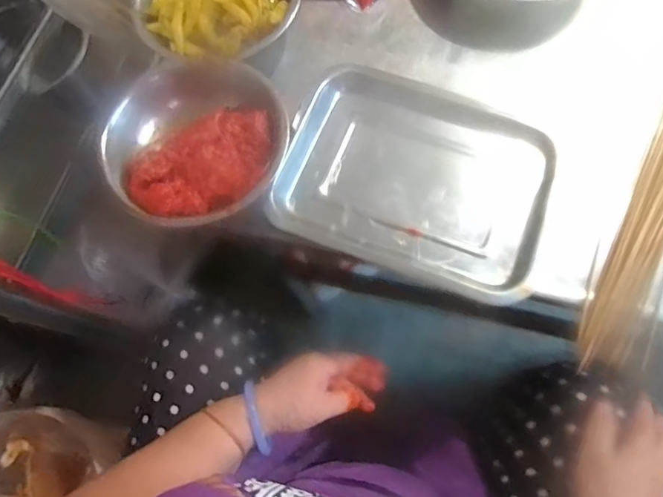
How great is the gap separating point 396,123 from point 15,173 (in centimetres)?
43.6

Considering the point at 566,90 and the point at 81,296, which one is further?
the point at 81,296

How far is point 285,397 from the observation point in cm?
47.7

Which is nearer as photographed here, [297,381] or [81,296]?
[297,381]

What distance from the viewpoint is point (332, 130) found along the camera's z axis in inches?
19.22

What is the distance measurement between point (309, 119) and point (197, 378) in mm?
281

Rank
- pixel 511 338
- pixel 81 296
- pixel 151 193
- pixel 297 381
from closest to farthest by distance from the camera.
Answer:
pixel 151 193 → pixel 297 381 → pixel 81 296 → pixel 511 338

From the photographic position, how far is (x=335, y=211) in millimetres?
465

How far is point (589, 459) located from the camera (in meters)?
0.410

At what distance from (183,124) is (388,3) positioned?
0.845 feet

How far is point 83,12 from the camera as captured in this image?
1.551 ft

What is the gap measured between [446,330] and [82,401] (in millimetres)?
687

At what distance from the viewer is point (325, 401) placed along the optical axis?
0.480m

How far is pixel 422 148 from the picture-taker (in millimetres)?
476

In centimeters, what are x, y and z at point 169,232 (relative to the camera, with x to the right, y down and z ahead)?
(-24.6, -2.5, 78.4)

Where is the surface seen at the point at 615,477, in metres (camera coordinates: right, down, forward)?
(0.239, 0.192, 0.398)

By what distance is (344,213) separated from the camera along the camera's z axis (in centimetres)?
46.3

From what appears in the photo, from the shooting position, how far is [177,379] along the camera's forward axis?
505 mm

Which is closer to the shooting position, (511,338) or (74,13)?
(74,13)

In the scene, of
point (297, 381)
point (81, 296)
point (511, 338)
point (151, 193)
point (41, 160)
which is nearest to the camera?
point (151, 193)

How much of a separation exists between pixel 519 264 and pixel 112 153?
1.250ft

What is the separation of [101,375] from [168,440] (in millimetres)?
584

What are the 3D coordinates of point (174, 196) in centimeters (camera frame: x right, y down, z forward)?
(-13.4, -4.5, 44.2)
